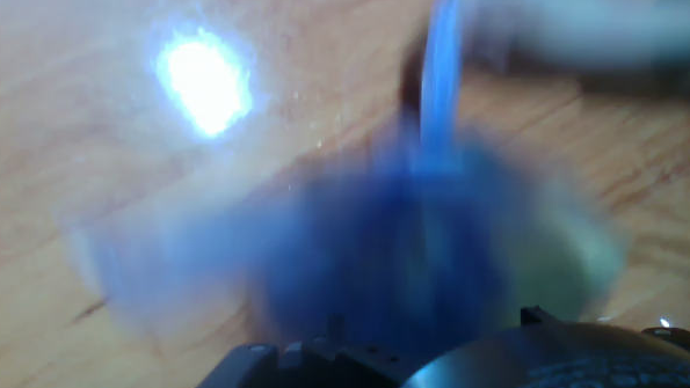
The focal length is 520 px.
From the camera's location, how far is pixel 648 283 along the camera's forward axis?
0.46 m

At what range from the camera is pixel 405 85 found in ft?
1.31

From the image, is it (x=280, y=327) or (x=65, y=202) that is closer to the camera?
(x=65, y=202)

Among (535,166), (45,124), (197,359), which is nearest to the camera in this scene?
(45,124)

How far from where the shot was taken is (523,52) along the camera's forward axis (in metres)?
0.41

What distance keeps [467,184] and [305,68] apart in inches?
6.14

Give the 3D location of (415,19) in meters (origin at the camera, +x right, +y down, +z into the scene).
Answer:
(0.053, -0.131, 0.396)

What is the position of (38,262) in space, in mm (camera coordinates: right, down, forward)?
(-215, 48, 368)

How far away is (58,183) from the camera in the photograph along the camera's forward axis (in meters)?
0.36

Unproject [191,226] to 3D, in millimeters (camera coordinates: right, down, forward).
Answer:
(-112, 24, 384)

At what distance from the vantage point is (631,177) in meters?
0.44

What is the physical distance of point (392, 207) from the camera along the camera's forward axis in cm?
41.0

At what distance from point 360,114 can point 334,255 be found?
11.0 centimetres

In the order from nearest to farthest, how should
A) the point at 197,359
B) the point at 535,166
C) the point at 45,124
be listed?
the point at 45,124
the point at 197,359
the point at 535,166

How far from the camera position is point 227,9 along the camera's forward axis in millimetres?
372

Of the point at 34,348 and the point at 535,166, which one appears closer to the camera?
the point at 34,348

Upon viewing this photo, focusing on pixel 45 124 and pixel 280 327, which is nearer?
pixel 45 124

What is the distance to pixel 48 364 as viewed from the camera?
376 millimetres

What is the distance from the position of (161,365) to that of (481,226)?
0.27 metres

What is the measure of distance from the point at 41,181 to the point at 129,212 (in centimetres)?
6.1

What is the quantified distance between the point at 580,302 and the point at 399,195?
18.6cm

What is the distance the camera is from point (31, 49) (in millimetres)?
353

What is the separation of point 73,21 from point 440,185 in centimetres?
28.7
